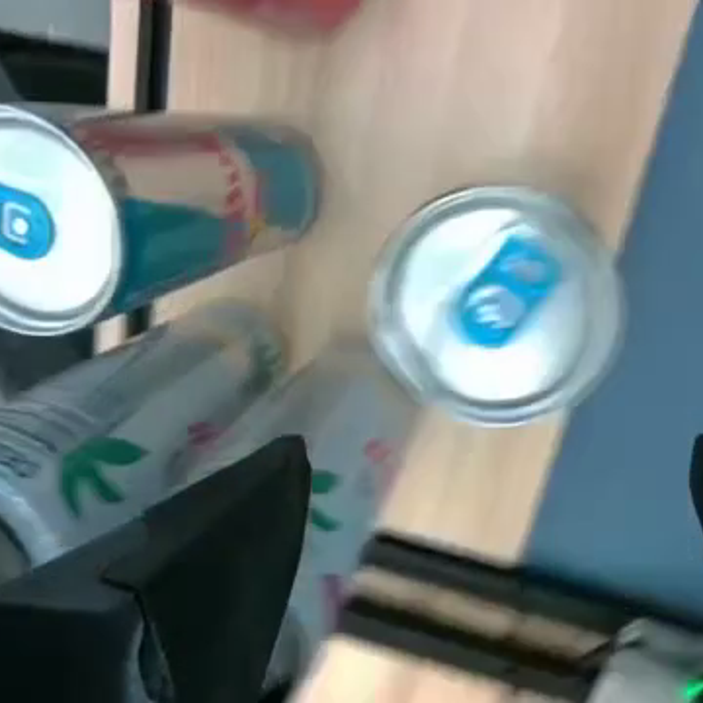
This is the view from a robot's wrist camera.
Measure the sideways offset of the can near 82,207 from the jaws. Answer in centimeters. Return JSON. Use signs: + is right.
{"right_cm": -8.7}

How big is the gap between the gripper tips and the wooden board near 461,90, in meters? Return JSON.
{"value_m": 0.176}

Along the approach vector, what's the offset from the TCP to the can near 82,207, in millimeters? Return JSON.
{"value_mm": 39}

